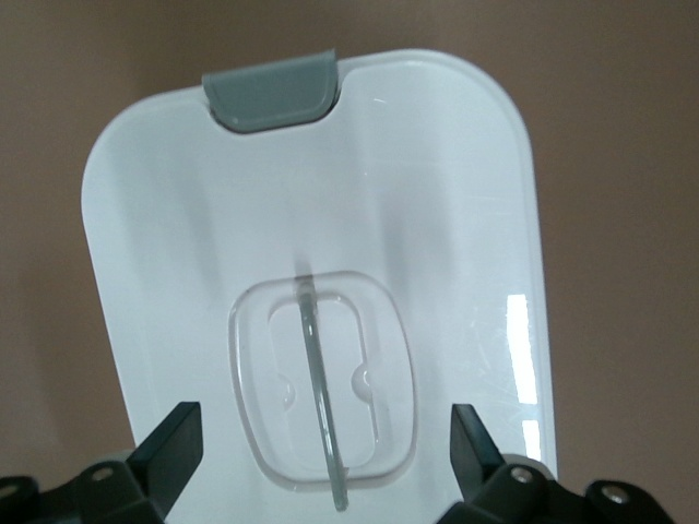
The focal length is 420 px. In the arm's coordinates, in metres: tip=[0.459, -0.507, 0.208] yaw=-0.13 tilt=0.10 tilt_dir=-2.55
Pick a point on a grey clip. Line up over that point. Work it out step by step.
Grey clip: at (271, 91)
Where the gripper would land: (341, 370)
Gap right in the image ≈ -0.028 m
Gap up in the image ≈ 0.138 m
Image right, in the arm's axes = (cos(yaw), sin(yaw)) = (cos(-0.13), sin(-0.13)) = (0.992, -0.130)
Image up, in the arm's axes = (-sin(yaw), cos(yaw)) = (0.130, 0.992)
Move = gap right · image right + gap up · image up = -0.028 · (0.992, -0.130) + 0.138 · (0.130, 0.992) = (-0.010, 0.141) m
Target = tip + move = (0.459, -0.507) + (-0.010, 0.141) = (0.449, -0.366) m
Distance to move = √((-0.010)² + 0.141²) = 0.141 m
Lined up before moving (within 0.02 m)? 0.141 ≥ 0.02, so no
